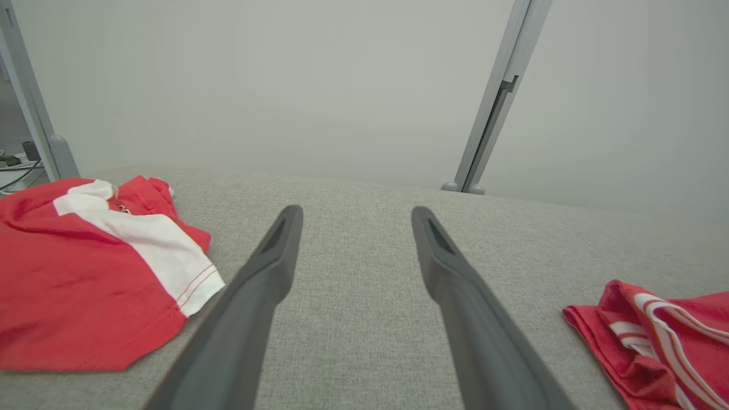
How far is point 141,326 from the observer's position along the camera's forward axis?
0.177 m

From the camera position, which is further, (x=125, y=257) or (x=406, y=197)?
(x=406, y=197)

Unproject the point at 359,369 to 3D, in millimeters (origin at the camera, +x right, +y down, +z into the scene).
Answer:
(-3, 103, 180)

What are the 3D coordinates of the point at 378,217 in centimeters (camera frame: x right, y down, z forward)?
(1.6, 1.4, 32.4)

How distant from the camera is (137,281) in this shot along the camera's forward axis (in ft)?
0.619

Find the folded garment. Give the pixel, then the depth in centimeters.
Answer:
(666,345), 17.5 centimeters

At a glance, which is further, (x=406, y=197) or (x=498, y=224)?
(x=406, y=197)

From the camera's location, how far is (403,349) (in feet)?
0.637

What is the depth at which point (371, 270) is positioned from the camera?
0.250 meters

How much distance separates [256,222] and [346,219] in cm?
9.2

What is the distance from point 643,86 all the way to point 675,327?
652mm

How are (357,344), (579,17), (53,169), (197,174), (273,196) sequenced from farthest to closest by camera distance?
(53,169) → (579,17) → (197,174) → (273,196) → (357,344)

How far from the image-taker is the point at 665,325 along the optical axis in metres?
0.179

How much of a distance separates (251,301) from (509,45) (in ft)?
2.191

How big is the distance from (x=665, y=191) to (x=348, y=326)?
97.4 cm

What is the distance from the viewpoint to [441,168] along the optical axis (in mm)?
696

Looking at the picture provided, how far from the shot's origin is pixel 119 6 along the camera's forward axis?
505 millimetres

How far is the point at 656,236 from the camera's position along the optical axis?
0.380m
